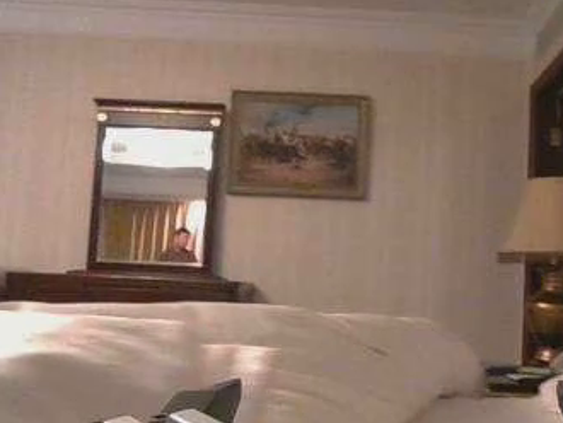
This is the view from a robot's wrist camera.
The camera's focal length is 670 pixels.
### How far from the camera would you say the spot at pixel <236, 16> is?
Roughly 3.79 m.

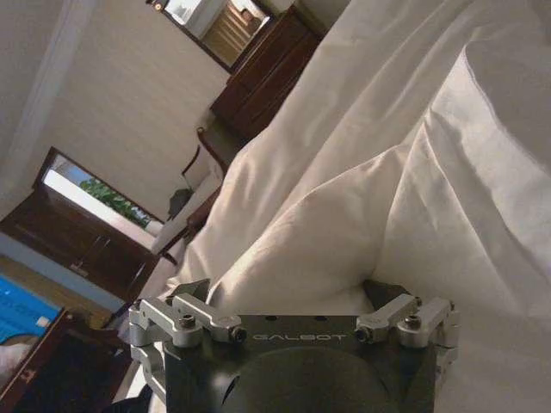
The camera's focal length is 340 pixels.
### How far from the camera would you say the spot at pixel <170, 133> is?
Roughly 3.67 m.

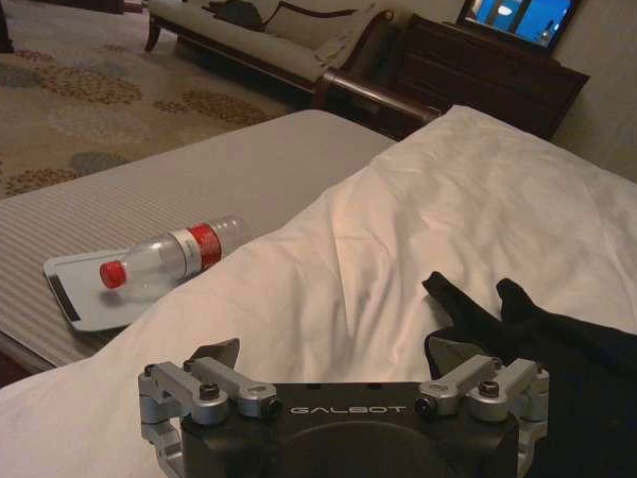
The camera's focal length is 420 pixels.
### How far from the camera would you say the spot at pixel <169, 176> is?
Roughly 0.81 m.

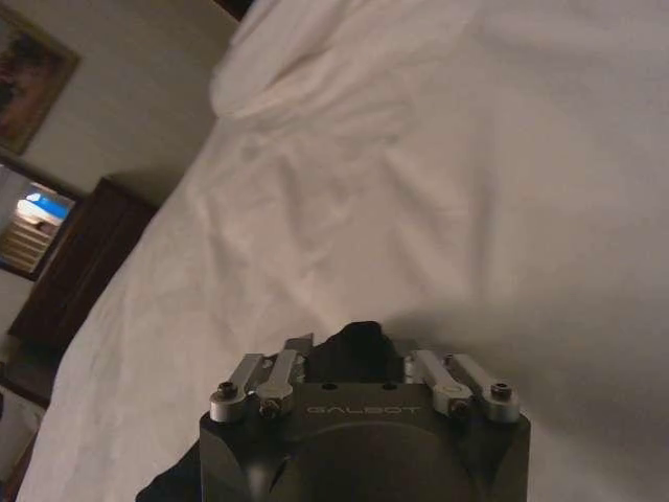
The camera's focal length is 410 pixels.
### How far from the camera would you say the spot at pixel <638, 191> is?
Roughly 0.16 m.

